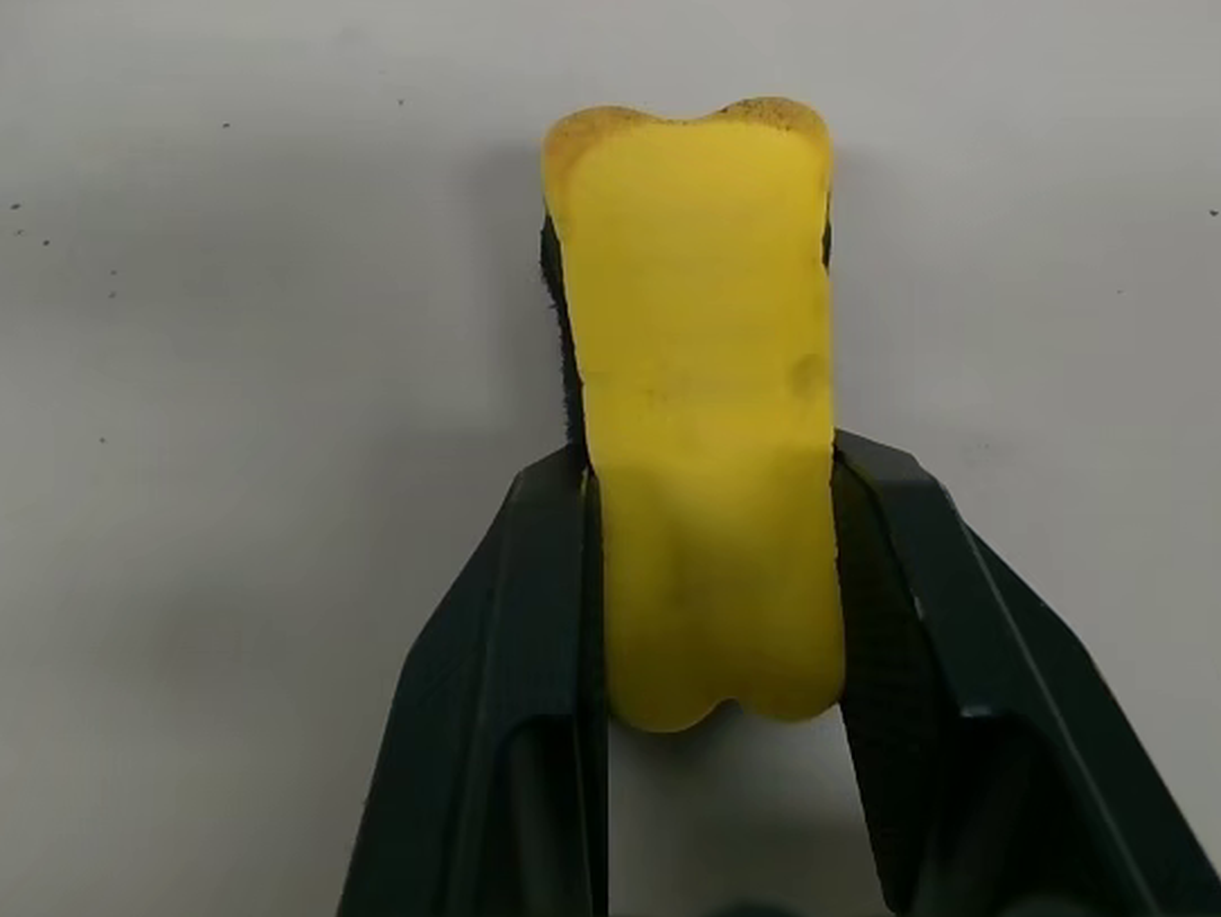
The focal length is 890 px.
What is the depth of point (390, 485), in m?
0.11
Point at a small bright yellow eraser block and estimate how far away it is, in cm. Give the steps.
Position in the image: (688, 221)
Edges: (684, 122), (717, 702)
Apparent size = √((717 − 684)² + (702 − 122)²) = 581 px
Real size ≈ 5.8 cm
Distance = focal length × real size / apparent size = 890 × 5.8 / 581 = 8.9 cm
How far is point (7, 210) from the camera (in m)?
0.12
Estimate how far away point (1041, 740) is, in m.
0.06
